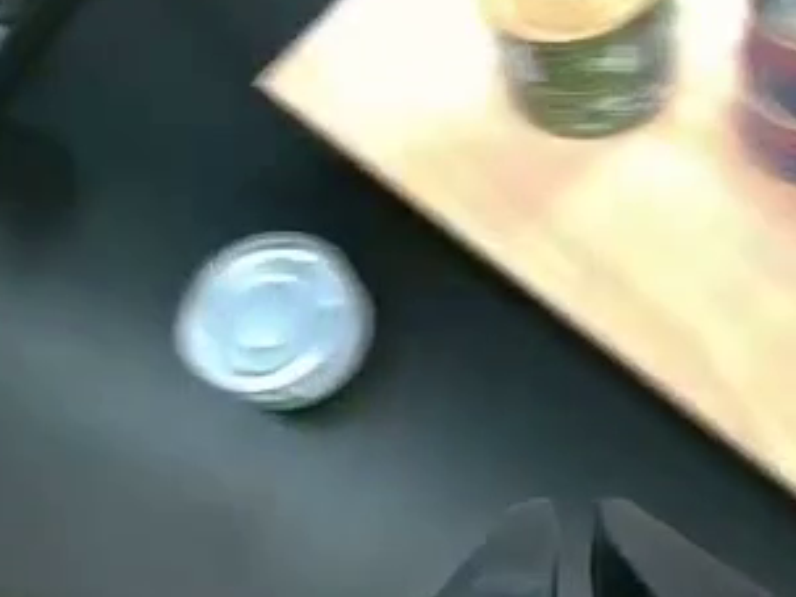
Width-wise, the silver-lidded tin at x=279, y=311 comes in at 93 mm.
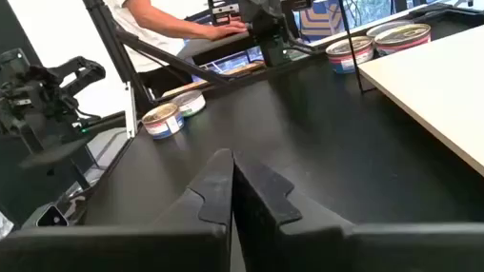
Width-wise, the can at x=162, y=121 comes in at 77 mm.
